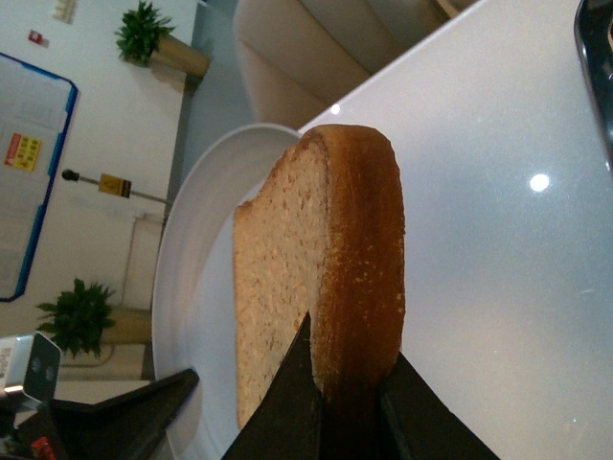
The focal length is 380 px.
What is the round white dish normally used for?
It is a plate, normally used for serving food.

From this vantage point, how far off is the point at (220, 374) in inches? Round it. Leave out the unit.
10

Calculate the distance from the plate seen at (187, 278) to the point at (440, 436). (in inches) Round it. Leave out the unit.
9

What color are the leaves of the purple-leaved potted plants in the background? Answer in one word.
Green

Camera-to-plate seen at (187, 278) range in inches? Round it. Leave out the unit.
11

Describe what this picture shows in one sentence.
A dark gripper holds a slice of bread beside a white plate at a white table, with potted plants and a blue-framed board in the background.

